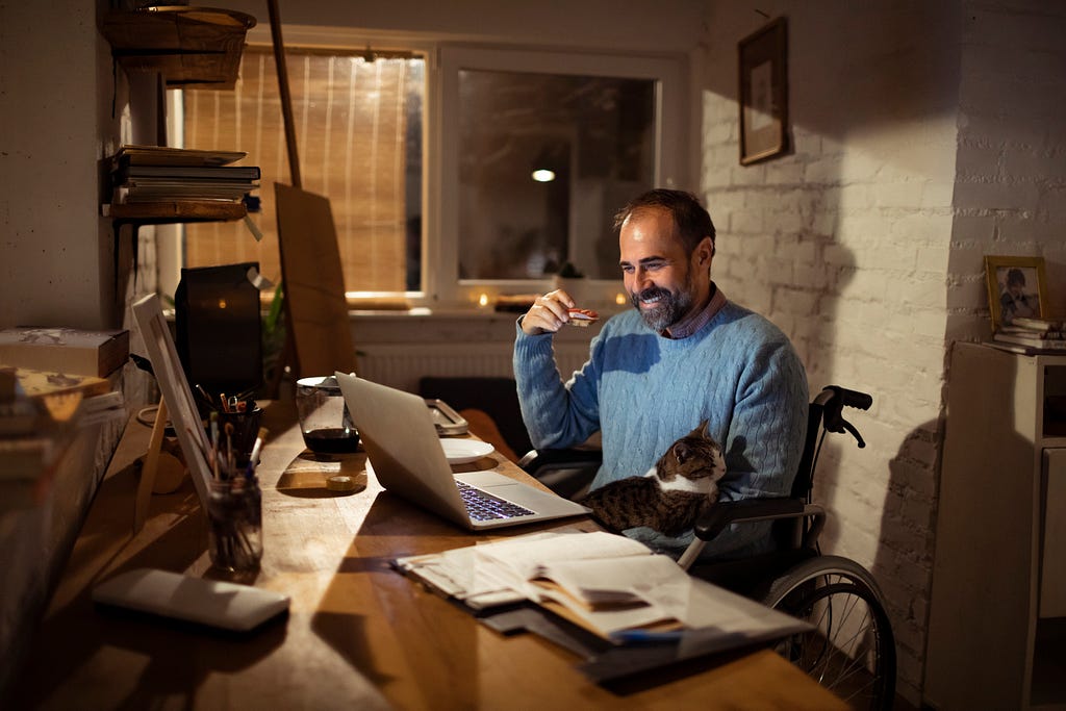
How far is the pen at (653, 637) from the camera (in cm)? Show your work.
Edge pixels: (615, 637), (681, 637)
Physical size across the view ≈ 6.9 cm
Apparent size = 681 − 615 = 66 px
Focal length ≈ 1020 px
Distance from the camera = focal length × physical size / apparent size = 1020 × 6.9 / 66 = 106.6 cm
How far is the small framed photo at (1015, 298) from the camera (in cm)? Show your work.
Edge pixels: (993, 255), (993, 331)
Physical size across the view ≈ 19.0 cm
Apparent size = 331 − 255 = 76 px
Distance from the camera = focal length × physical size / apparent size = 1020 × 19.0 / 76 = 255.0 cm
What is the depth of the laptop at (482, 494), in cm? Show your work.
Edge pixels: (335, 373), (554, 520)
Physical size across the view ≈ 41.8 cm
Apparent size = √((554 − 335)² + (520 − 373)²) = 264 px
Distance from the camera = focal length × physical size / apparent size = 1020 × 41.8 / 264 = 161.5 cm
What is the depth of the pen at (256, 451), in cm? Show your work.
Edge pixels: (262, 428), (250, 473)
Physical size across the view ≈ 8.9 cm
Apparent size = √((262 − 250)² + (473 − 428)²) = 47 px
Distance from the camera = focal length × physical size / apparent size = 1020 × 8.9 / 47 = 193.1 cm
